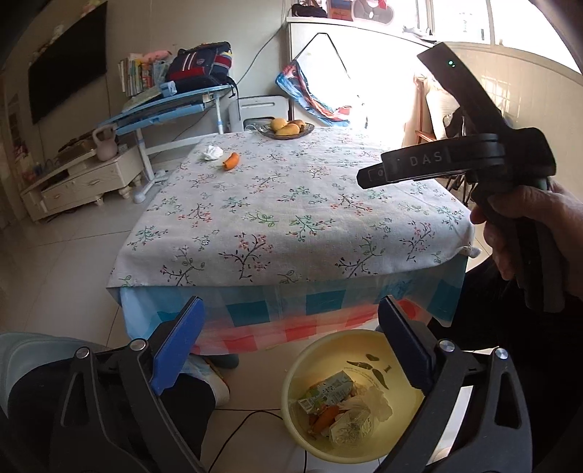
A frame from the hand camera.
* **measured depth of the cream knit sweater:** Cream knit sweater not visible.
* **yellow bin pixel:** (328, 349)
